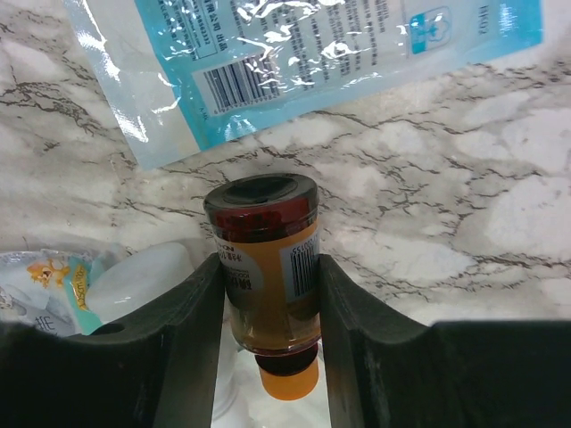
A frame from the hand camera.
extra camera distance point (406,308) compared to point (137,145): 0.05 m
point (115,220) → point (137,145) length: 0.04 m
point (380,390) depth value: 0.06 m
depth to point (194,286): 0.11 m
